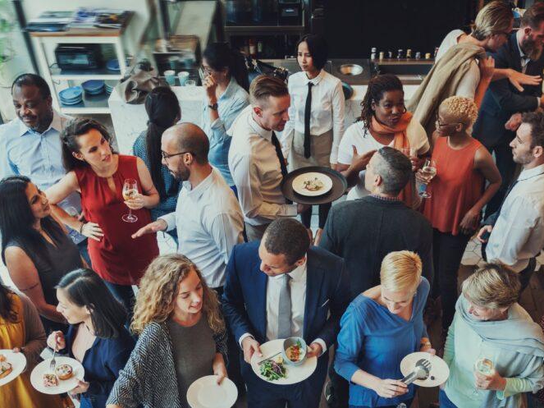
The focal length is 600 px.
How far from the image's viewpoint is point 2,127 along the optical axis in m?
3.60

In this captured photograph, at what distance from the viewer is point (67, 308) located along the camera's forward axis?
2.42 meters

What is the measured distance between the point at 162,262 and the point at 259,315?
61cm

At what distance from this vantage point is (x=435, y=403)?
11.3 ft

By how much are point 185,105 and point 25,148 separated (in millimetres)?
1720

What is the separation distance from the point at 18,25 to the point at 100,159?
3695 millimetres

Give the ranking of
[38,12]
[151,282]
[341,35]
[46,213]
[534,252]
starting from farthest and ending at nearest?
[341,35], [38,12], [534,252], [46,213], [151,282]

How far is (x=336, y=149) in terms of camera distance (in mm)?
4290

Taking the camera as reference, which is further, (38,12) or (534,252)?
(38,12)

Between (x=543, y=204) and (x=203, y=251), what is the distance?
1.74 meters

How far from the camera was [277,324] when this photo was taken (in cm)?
278

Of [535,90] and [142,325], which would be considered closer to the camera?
[142,325]

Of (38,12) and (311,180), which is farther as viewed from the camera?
(38,12)

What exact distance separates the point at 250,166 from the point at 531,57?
2.32 meters

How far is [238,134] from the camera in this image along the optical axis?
3.43 meters

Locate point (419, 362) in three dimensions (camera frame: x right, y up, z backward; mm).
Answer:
(635, -685, -2641)

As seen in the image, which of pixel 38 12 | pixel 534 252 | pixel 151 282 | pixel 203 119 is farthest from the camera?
pixel 38 12

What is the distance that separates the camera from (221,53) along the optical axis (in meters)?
4.01

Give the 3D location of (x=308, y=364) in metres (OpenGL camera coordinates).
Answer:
(0.16, -0.71, -2.67)

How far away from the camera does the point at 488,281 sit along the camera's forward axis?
96.0 inches

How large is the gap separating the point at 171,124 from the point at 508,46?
2441 millimetres

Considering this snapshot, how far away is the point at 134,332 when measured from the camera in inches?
96.8

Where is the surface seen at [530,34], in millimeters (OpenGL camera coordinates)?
(1751, 1156, -4221)
